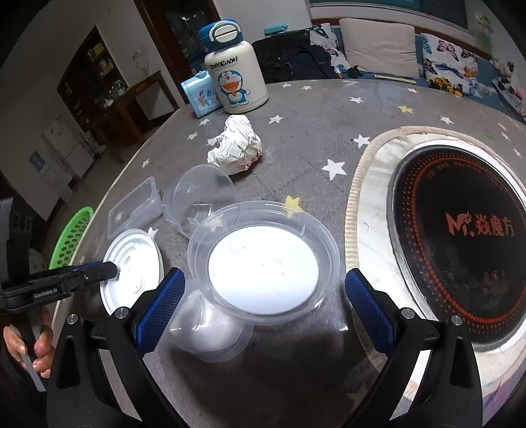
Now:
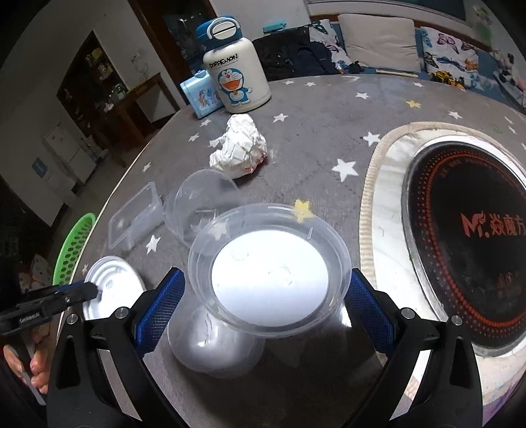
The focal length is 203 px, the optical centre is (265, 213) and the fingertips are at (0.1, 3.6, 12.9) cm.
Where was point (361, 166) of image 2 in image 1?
[350, 166]
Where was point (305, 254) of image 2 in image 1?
[296, 249]
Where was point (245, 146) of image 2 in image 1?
[241, 144]
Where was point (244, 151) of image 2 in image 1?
[240, 149]
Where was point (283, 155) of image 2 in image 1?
[277, 154]
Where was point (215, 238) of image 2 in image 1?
[211, 231]
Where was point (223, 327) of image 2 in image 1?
[216, 311]
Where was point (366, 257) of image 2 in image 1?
[350, 250]
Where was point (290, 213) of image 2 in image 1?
[283, 210]
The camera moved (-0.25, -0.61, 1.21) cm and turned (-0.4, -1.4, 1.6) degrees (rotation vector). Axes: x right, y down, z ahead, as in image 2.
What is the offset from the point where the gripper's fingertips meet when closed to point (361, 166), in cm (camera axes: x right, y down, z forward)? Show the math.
Same point in image 1: (350, 166)
Lens distortion: too large to triangulate
Estimated depth ≈ 17.4 cm
Right of the camera ≈ 9.2 cm
Down from the camera ≈ -4.5 cm
From the fingertips = (right, down, depth) - fingertips = (9.2, -4.5, 17.4) - (0.1, 3.6, 12.9) = (9.1, -8.1, 4.5) cm
Between the fingers? no
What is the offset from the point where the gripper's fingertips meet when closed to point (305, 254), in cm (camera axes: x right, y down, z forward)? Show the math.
Same point in image 1: (296, 249)
Lens distortion: too large to triangulate
Estimated depth ≈ 12.8 cm
Right of the camera = (x - centre x) * depth / focal length = (305 - 265) * 12.8 / 203 = 2.5 cm
Down from the camera = (y - centre y) * depth / focal length = (254 - 213) * 12.8 / 203 = 2.6 cm
From the fingertips = (right, down, depth) - fingertips = (2.5, 2.6, 12.8) - (0.1, 3.6, 12.9) = (2.4, -1.0, -0.1) cm
Between the fingers? maybe
